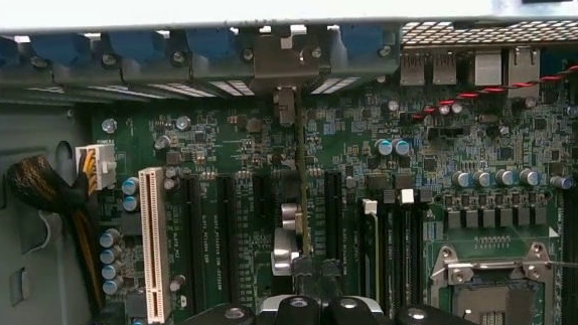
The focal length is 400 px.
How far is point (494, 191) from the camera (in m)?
0.233
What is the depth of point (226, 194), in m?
0.225
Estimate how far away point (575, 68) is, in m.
0.209
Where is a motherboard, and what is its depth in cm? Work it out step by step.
Location: (417, 186)
Edge pixels: (100, 192), (563, 204)
Apparent size = sqrt((563 - 100)^2 + (204 - 192)^2) = 463 px
True size ≈ 27.2 cm
Depth = focal length * true size / apparent size = 400 * 27.2 / 463 = 23.5 cm
